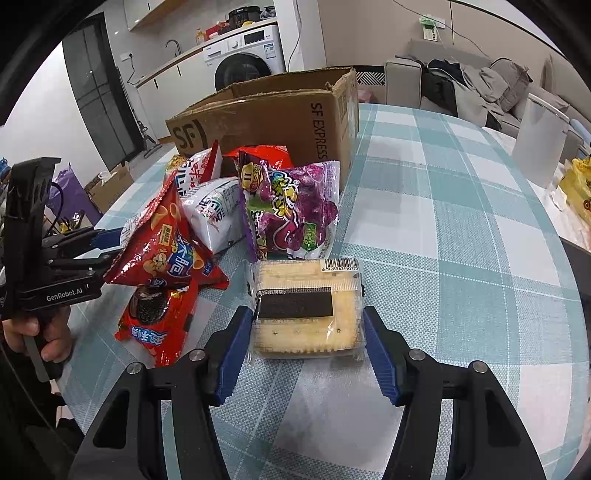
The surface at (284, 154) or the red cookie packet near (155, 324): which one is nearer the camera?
The red cookie packet near (155, 324)
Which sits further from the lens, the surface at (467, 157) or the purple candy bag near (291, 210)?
The surface at (467, 157)
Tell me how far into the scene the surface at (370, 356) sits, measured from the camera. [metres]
0.094 metres
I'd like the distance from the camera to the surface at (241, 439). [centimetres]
9.8 centimetres
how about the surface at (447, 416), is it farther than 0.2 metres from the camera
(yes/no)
No
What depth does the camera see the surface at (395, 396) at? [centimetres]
6.1 centimetres
